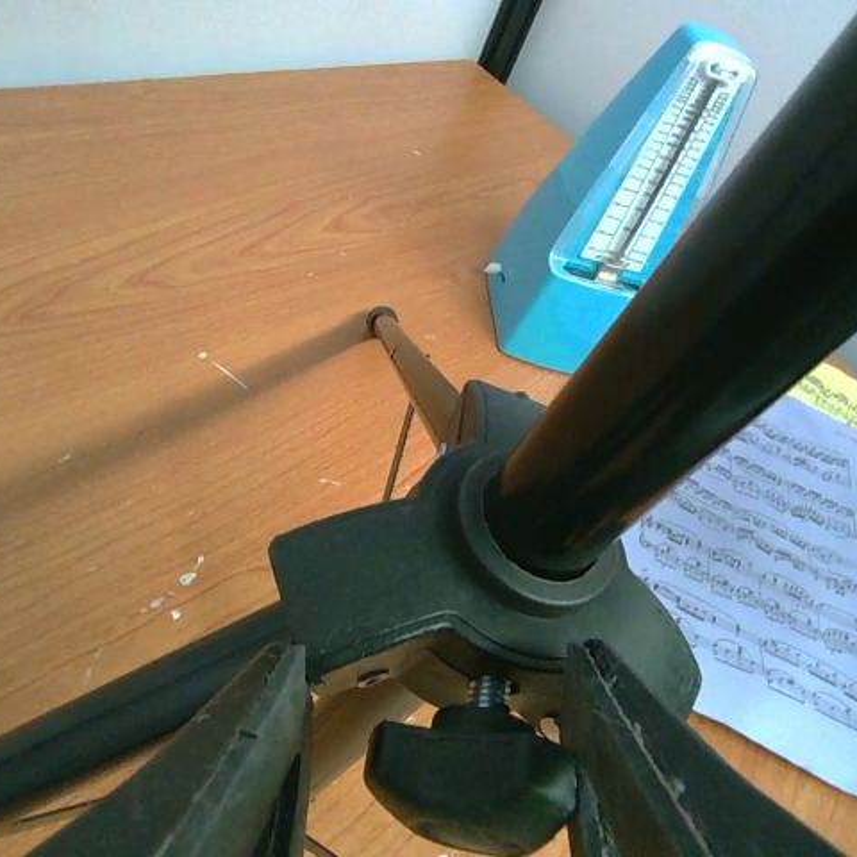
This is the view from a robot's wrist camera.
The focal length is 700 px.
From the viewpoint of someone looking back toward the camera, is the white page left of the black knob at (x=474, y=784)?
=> yes
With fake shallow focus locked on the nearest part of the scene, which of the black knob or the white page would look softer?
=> the white page
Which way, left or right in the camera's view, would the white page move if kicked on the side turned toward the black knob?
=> right
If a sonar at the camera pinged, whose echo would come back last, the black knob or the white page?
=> the white page
